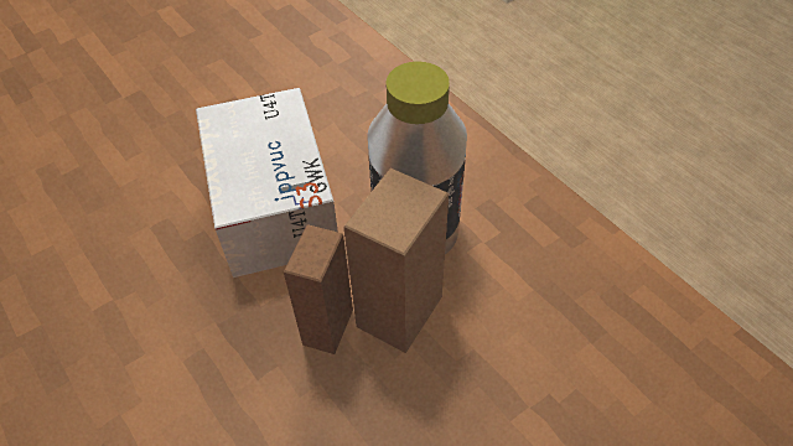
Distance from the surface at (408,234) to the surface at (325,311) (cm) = 6.3
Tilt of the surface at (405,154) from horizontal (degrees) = 61
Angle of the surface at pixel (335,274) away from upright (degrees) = 0
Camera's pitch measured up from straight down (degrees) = 37
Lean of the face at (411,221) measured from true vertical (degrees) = 90
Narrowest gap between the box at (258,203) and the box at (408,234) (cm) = 3.5
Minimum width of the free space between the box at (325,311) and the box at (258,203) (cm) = 3.0
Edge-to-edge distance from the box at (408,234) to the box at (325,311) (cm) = 0.5
